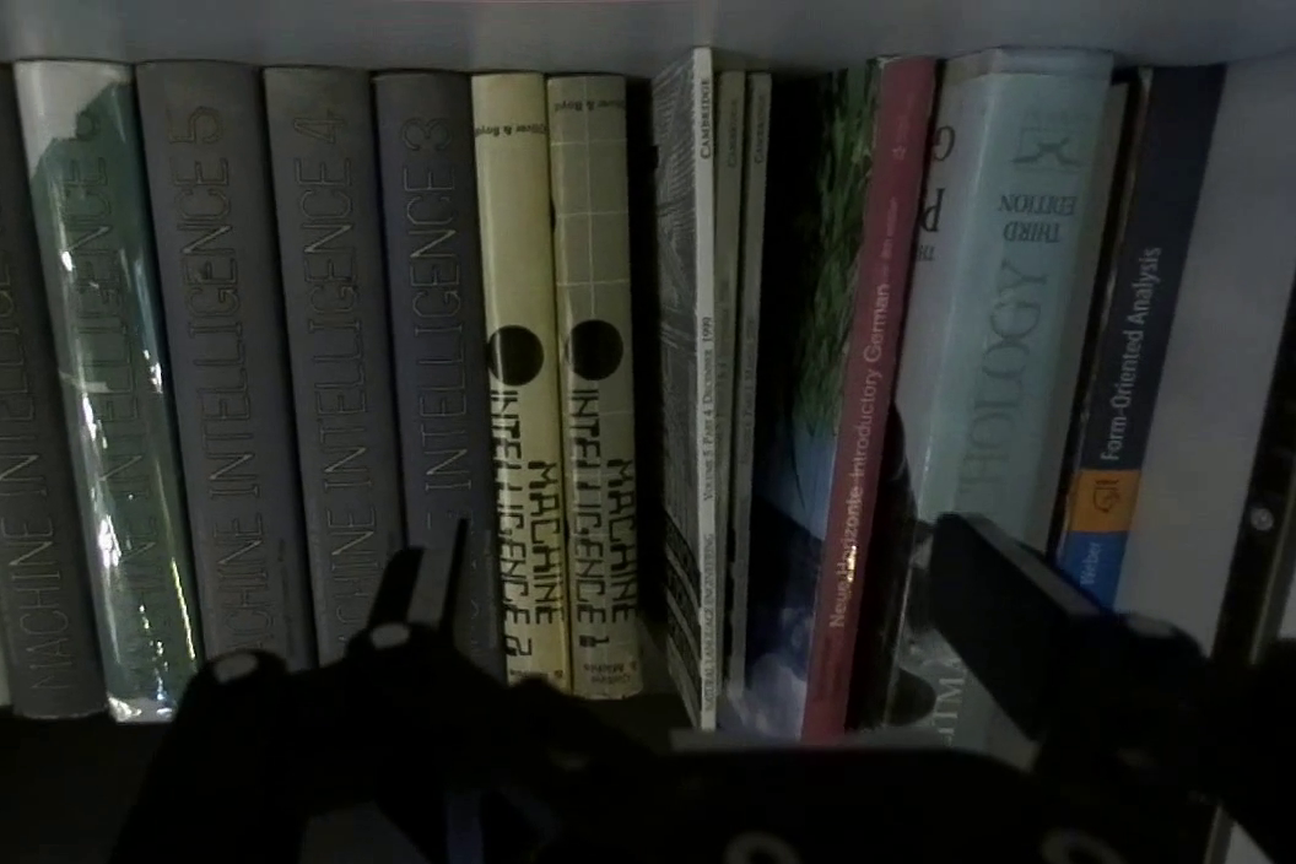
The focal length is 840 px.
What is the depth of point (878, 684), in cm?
30.3
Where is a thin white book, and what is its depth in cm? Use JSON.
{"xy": [682, 87], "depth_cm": 26.6}
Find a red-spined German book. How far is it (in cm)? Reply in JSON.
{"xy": [896, 100], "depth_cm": 26.2}
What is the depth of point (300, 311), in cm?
31.4
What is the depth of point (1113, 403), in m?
0.30
